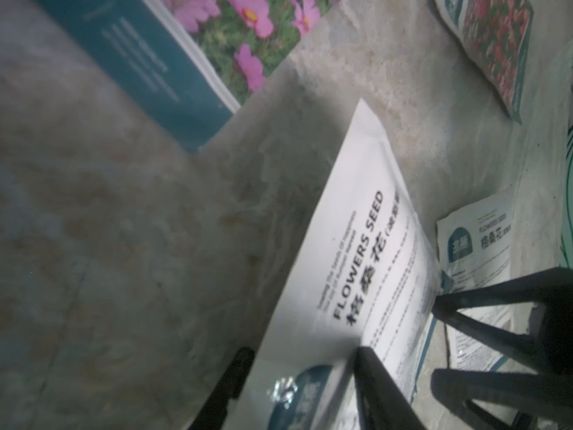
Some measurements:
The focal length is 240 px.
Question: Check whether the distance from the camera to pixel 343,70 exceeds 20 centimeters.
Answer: no

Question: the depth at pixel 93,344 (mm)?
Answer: about 74 millimeters

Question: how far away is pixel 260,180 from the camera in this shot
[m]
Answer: about 0.097 meters

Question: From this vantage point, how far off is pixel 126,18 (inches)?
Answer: about 2.8 inches

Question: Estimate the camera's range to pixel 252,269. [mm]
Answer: about 97 millimeters

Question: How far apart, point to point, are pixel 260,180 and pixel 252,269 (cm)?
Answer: about 3.3 centimeters

